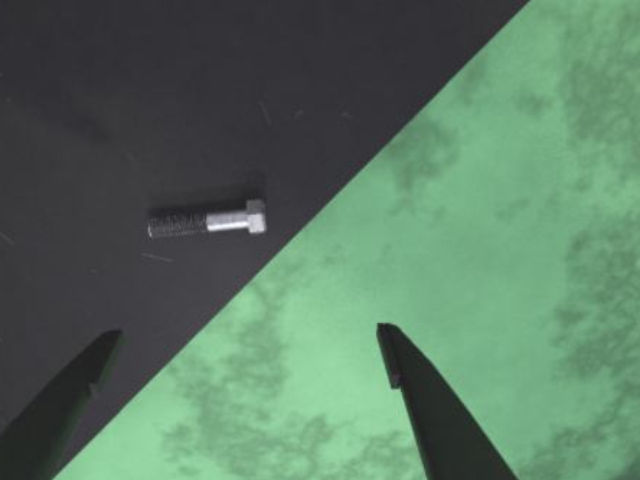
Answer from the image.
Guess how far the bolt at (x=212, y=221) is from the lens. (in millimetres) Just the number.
188

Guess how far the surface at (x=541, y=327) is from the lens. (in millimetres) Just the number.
242

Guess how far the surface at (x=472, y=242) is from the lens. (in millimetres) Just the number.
217

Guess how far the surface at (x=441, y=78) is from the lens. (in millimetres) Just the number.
183

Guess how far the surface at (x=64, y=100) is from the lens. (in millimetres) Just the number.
172

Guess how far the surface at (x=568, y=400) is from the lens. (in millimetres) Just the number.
266

